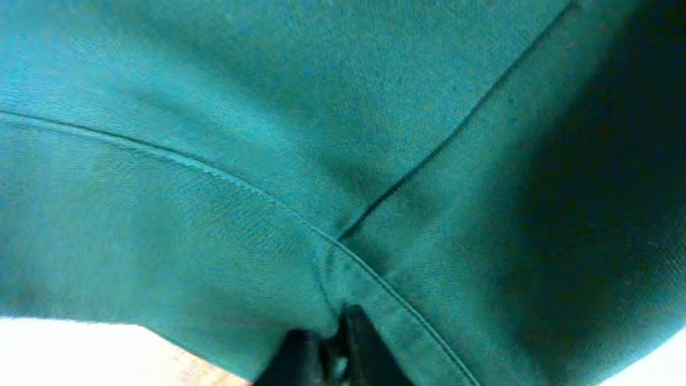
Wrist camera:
> distance the surface at (97, 50) and the clothes near (321, 128)
Measure in m.
0.061 m
> Checking: how far is the surface at (670, 157) from my camera right now in m?
0.096 m
> Say how far the surface at (135, 142) is from the surface at (390, 70). Measure in m.
0.076 m
